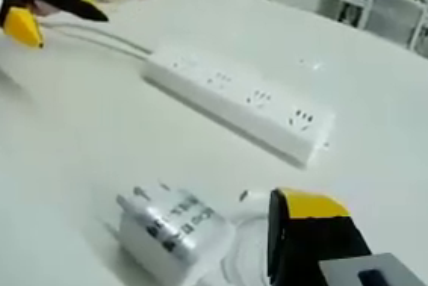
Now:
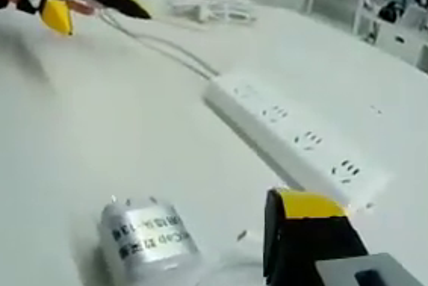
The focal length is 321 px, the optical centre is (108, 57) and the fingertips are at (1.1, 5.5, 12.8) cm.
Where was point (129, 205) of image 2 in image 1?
[147, 198]
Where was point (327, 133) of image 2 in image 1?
[274, 90]
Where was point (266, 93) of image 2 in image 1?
[205, 62]
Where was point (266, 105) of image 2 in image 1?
[209, 73]
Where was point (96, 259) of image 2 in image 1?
[122, 257]
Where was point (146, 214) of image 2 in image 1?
[168, 202]
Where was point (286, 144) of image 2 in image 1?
[240, 106]
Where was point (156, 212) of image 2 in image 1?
[175, 198]
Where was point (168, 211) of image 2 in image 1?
[182, 193]
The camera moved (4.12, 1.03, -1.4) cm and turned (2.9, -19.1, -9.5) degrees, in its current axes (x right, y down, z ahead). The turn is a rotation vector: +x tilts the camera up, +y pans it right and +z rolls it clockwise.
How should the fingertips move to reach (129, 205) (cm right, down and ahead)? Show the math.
Same point in image 1: (147, 198)
Lens distortion: noticeable, but triangulation still works here
With the camera's turn undone = (147, 198) rotated by (-2.9, 19.1, 9.5) degrees = (237, 247)
Shift in x = 237 - 129 = 108 px
Pixels from centre = 237 - 108 = 129 px
Depth = (focal length * move right - pixels from centre * move ahead) / shift = (321 * 4.12 - 129 * (-1.4)) / 108 = (1322.52 - (-180.6)) / 108 = 1503.12 / 108 = 13.9 cm
Right of the camera ≈ 1.0 cm
Down from the camera ≈ 7.0 cm
Offset = (right, down, depth) - fingertips = (1.0, 7.0, 13.9) - (1.1, 5.5, 12.8) = (-0.1, 1.5, 1.1) cm
Would closing now pinch that exact spot? maybe
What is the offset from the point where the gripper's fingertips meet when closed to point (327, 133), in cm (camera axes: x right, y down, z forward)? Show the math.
Same point in image 1: (274, 90)
Lens distortion: too large to triangulate
Depth by eye ≈ 21.9 cm
Right of the camera ≈ 18.5 cm
Down from the camera ≈ 6.5 cm
Offset = (right, down, depth) - fingertips = (18.5, 6.5, 21.9) - (1.1, 5.5, 12.8) = (17.4, 1.0, 9.1) cm
Would closing now pinch that exact spot? no
